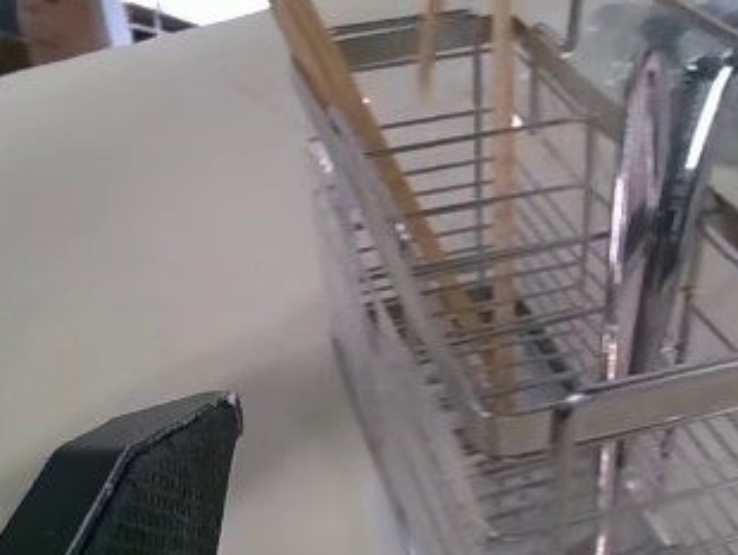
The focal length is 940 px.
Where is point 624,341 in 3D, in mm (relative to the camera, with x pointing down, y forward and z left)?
(16, 235, -65)

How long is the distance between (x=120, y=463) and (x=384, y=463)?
0.920 ft

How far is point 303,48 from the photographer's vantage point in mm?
266

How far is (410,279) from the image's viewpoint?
0.206 metres

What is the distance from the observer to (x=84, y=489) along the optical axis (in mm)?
72

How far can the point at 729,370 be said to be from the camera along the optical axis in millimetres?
177

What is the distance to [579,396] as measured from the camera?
17.1cm

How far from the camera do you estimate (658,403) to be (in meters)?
0.175

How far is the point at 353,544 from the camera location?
1.058ft

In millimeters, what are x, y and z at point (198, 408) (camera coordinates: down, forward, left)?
(13, 92, 17)

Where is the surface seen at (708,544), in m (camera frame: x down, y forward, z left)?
(0.065, 0.220, -0.083)

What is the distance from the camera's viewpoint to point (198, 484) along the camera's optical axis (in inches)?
3.53

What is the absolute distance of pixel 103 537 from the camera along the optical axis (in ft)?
0.222
